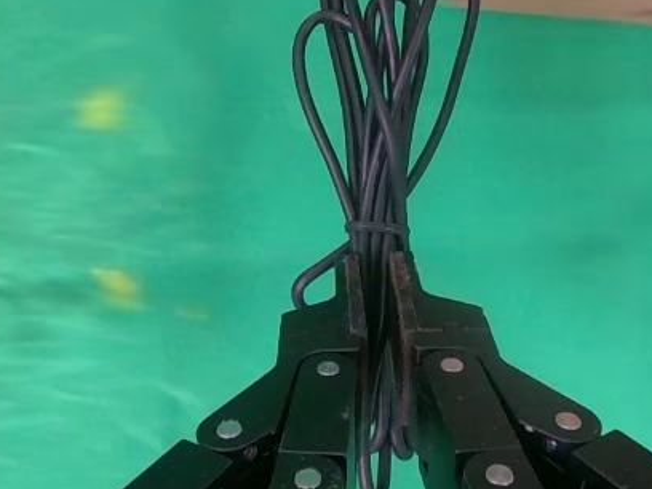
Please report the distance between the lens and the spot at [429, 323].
That's 5.0 in.
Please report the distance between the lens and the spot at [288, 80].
That's 9.3 in.
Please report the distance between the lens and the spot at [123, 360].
That's 8.7 in.
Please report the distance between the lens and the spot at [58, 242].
That's 8.3 in.
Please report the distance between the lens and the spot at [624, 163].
That's 11.6 in.
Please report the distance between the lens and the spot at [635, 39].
That's 11.5 in.
